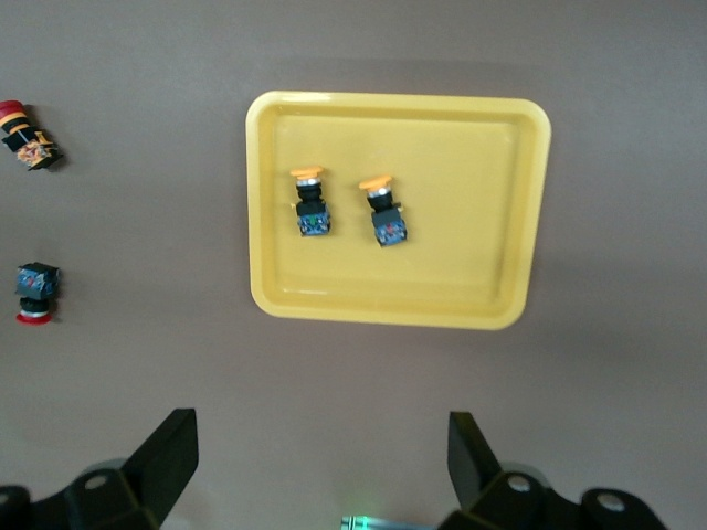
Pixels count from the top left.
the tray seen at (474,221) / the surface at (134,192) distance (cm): 42.3
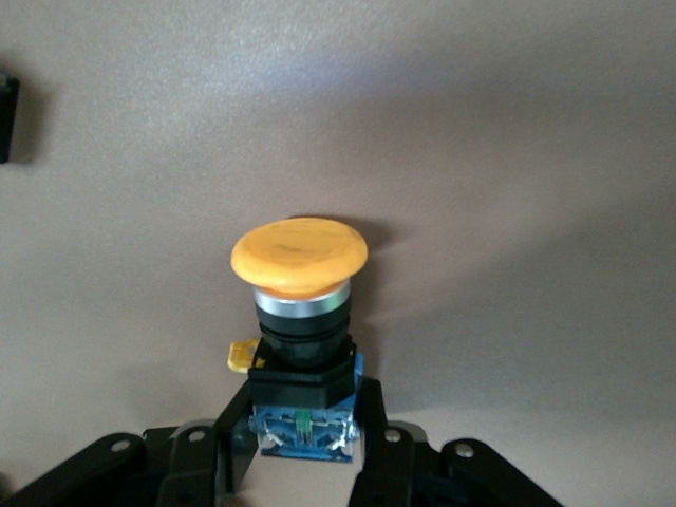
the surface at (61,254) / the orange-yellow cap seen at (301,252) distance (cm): 11.3
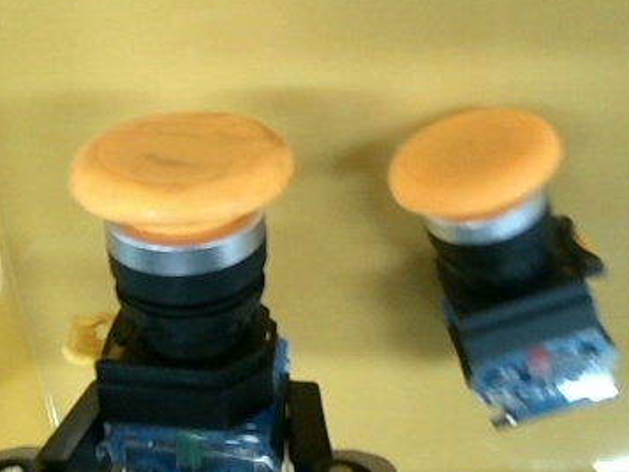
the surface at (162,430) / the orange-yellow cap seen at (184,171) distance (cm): 5.1
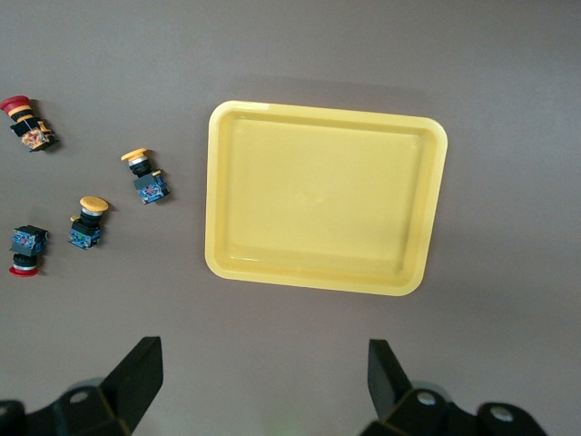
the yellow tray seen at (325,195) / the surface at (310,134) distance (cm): 9.3
